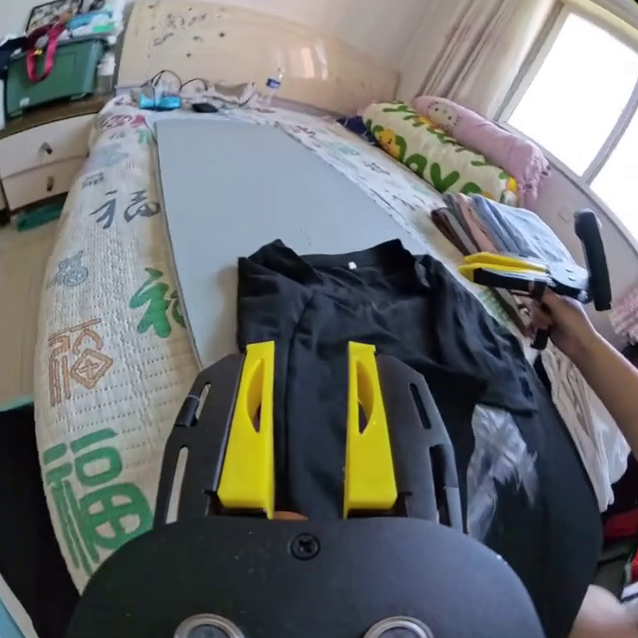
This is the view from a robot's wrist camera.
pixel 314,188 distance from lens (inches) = 23
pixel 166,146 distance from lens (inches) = 21
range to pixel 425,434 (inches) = 3
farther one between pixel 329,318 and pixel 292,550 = pixel 329,318
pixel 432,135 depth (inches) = 50
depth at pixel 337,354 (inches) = 10
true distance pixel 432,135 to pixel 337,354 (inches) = 65
